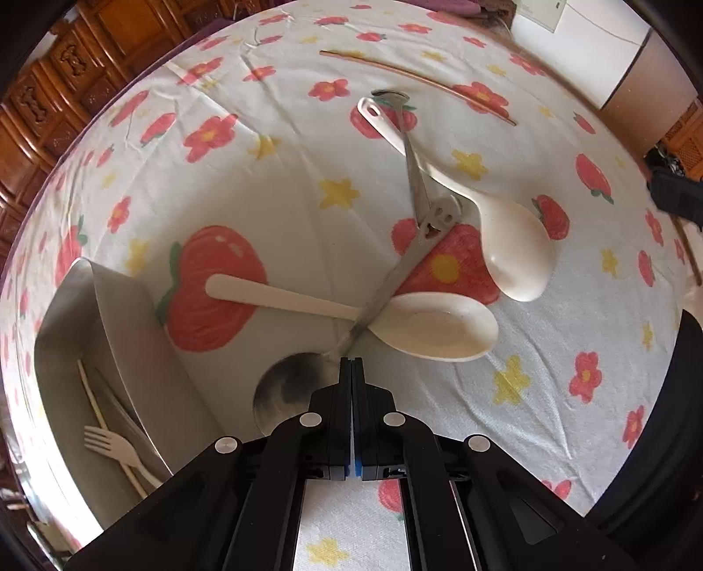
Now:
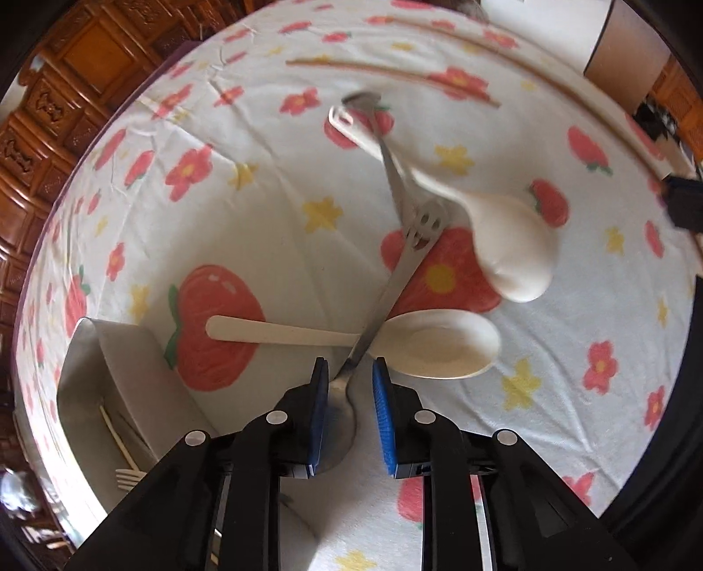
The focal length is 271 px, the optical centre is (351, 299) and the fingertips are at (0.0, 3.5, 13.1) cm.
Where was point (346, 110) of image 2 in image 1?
[374, 103]
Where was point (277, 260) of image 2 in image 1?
[289, 229]
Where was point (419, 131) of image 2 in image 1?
[440, 134]
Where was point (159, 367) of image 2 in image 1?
[149, 324]
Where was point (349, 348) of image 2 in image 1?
[351, 322]
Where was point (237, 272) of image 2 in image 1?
[246, 235]
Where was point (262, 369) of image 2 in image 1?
[258, 332]
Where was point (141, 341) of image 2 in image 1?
[134, 294]
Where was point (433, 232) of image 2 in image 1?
[445, 225]
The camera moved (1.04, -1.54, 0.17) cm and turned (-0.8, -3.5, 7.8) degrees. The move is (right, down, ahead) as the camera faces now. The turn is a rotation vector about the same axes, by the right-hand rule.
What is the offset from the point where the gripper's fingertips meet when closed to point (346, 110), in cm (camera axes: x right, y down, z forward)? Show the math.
Same point in image 1: (374, 103)
Lens distortion: large, but it mostly cancels out here
Without the rotation = (374, 103) rotated by (0.8, 3.5, -7.8) degrees = (363, 94)
Parallax in x = 363 - 346 = 17 px
Pixels from centre = 363 - 351 = 12 px
Depth = (focal length * move right - pixels from centre * move ahead) / parallax = (271 * 1.04 - 12 * 0.17) / 17 = (281.84 - 2.04) / 17 = 279.8 / 17 = 16.5 cm
Right of the camera: about -0.3 cm
Down from the camera: about -14.0 cm
Offset = (right, down, depth) - fingertips = (-0.3, -14.0, 16.5) - (0.0, 3.5, 13.1) = (-0.3, -17.5, 3.4) cm
Between the fingers? no
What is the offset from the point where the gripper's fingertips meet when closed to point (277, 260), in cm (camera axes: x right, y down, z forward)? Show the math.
Same point in image 1: (289, 229)
Lens distortion: small
Without the rotation = (289, 229) rotated by (0.8, 3.5, -7.8) degrees = (297, 234)
Parallax in y = 234 - 260 = -26 px
Pixels from centre = 234 - 299 = -65 px
Depth = (focal length * move down - pixels from centre * move ahead) / parallax = (271 * (-1.54) - (-65) * 0.17) / (-26) = (-417.34 - (-11.05)) / (-26) = -406.29 / (-26) = 15.6 cm
Right of the camera: about -4.4 cm
Down from the camera: about -2.3 cm
Offset = (right, down, depth) - fingertips = (-4.4, -2.3, 15.6) - (0.0, 3.5, 13.1) = (-4.4, -5.8, 2.5) cm
Between the fingers? no
